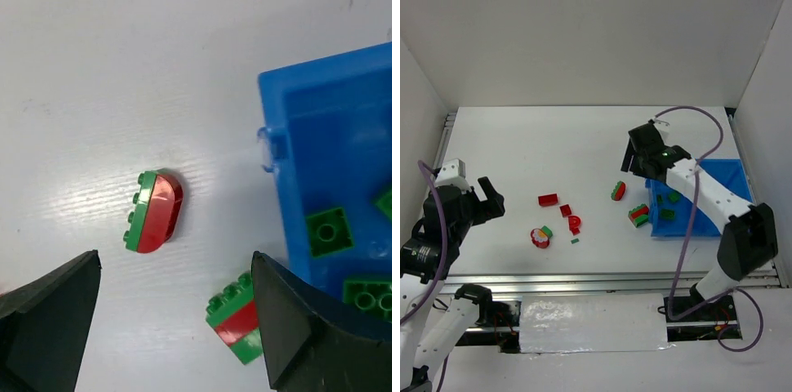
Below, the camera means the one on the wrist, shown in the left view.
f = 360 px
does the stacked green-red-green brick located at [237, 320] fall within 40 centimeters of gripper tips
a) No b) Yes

b) Yes

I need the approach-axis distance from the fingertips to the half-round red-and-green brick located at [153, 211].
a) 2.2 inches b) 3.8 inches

b) 3.8 inches

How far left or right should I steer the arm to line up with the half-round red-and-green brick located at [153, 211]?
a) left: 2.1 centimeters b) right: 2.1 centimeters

a) left: 2.1 centimeters

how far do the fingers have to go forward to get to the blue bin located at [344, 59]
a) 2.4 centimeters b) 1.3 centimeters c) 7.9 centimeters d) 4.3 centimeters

c) 7.9 centimeters

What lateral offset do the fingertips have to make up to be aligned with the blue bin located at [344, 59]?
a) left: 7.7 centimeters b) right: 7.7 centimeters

b) right: 7.7 centimeters

